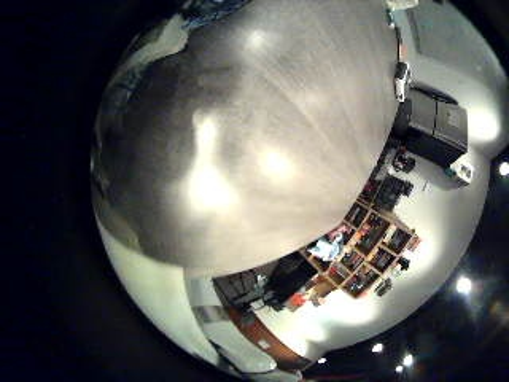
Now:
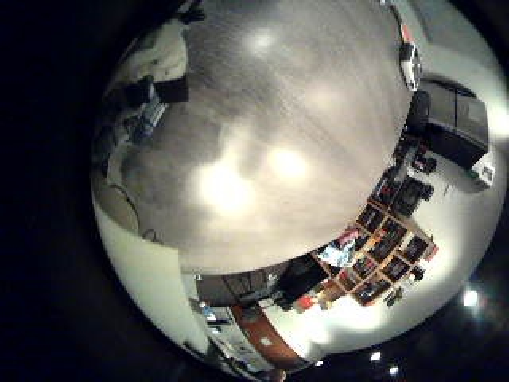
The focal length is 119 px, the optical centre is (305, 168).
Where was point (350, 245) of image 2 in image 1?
[339, 239]
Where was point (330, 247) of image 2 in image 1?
[320, 241]
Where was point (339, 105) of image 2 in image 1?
[360, 113]
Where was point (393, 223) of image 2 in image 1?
[376, 217]
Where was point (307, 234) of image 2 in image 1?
[324, 217]
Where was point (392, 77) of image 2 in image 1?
[388, 91]
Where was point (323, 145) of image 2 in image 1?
[349, 141]
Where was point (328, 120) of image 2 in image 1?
[354, 123]
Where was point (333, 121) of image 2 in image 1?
[356, 124]
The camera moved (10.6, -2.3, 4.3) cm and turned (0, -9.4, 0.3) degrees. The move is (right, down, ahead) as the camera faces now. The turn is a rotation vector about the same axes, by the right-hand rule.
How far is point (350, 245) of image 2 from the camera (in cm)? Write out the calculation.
In image 1: (339, 239)
Lens distortion: too large to triangulate
Depth ≈ 117.5 cm
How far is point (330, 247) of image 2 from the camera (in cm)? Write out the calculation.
In image 1: (320, 241)
Lens distortion: too large to triangulate
Depth ≈ 107.5 cm
